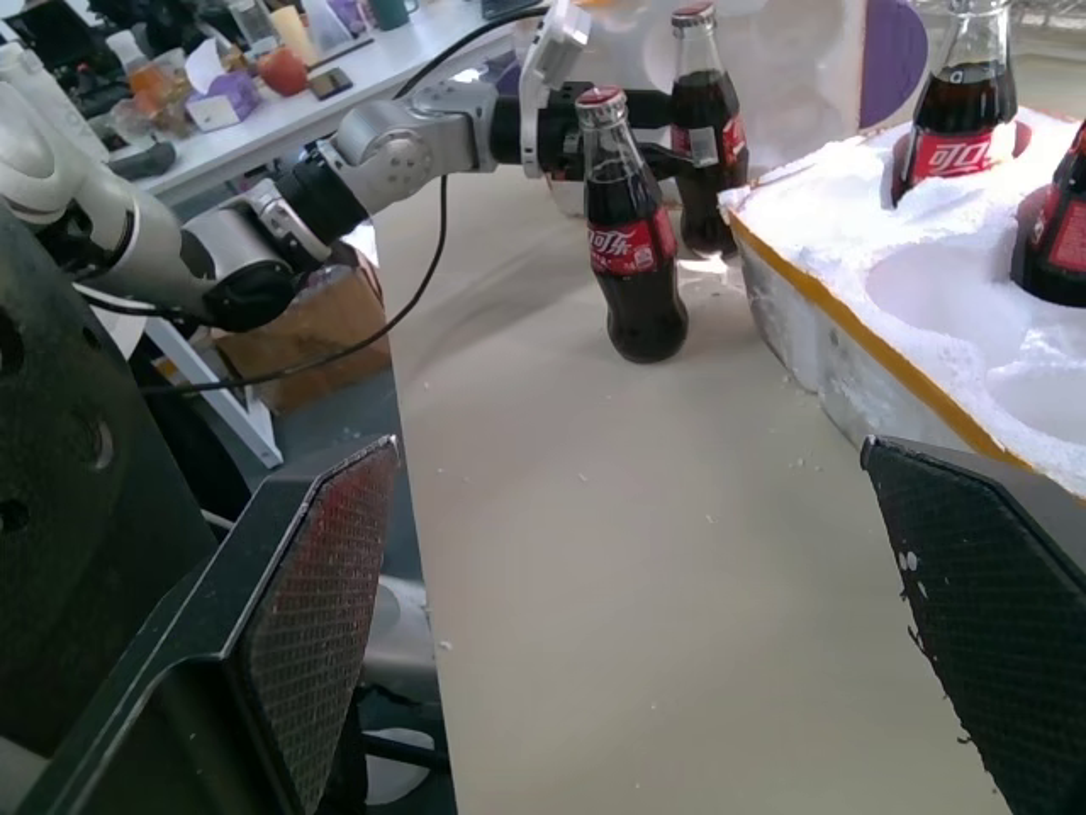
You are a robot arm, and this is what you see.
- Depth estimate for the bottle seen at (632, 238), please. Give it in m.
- I'd say 0.399 m.
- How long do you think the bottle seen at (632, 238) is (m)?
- It measures roughly 0.175 m.
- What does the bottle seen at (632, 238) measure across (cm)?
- My estimate is 5.0 cm.
